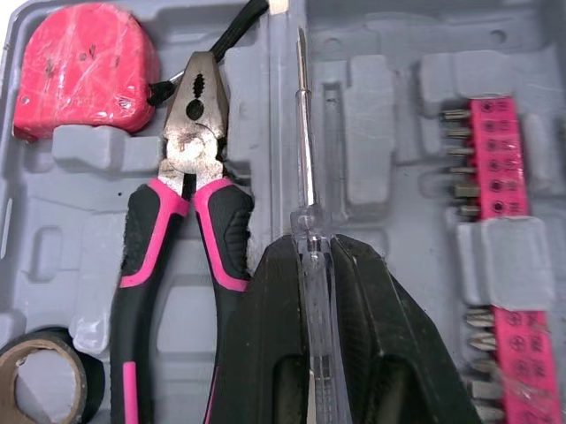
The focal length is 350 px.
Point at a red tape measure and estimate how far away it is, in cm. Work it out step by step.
Location: (85, 71)
Edges: (21, 75), (159, 63)
Span in pixels = √((159 - 21)² + (75 - 63)²) = 139 px
Real span ≈ 5.9 cm
Distance = focal length × real span / span in pixels = 350 × 5.9 / 139 = 14.9 cm
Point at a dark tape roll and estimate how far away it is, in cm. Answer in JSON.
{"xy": [43, 380], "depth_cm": 13.5}
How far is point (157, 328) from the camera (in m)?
0.132
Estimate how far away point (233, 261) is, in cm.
12.7
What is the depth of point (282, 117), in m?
0.135
